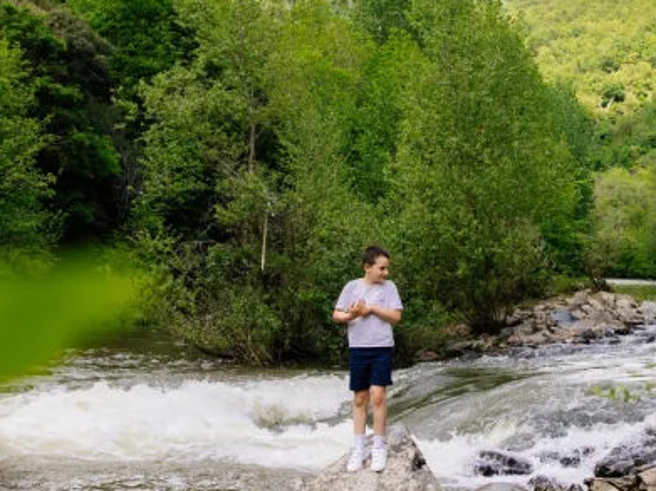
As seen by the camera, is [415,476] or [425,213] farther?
[425,213]

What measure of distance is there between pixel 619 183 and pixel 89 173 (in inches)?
2641

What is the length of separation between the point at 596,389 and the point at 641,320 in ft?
68.8

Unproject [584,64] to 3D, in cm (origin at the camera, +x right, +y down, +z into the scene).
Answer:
(49, -35, 188)

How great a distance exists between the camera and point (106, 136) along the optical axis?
11.4 ft

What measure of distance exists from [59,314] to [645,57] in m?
1.67

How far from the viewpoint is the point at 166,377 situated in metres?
16.7

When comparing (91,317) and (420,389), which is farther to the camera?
(420,389)

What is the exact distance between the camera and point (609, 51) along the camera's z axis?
6.13 ft

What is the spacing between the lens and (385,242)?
65.1ft

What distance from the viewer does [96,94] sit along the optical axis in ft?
11.2

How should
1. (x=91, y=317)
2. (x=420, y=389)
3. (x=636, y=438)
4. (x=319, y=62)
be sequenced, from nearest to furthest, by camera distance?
(x=91, y=317)
(x=636, y=438)
(x=420, y=389)
(x=319, y=62)

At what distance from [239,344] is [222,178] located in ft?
10.8

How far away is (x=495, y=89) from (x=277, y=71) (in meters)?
5.50

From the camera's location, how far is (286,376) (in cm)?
1747

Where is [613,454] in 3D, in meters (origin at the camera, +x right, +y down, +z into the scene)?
(3.19, 2.34, 11.12)

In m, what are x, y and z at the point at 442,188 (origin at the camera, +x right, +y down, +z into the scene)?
(2.43, -1.21, 21.24)

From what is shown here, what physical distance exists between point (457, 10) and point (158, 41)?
725 cm

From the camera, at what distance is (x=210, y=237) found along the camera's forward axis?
2036 centimetres

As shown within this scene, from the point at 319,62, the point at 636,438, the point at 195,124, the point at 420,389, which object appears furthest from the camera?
the point at 319,62

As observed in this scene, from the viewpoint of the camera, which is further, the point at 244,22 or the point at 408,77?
the point at 408,77

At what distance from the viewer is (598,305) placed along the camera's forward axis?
26.3m

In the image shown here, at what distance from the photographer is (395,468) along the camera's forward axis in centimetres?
770
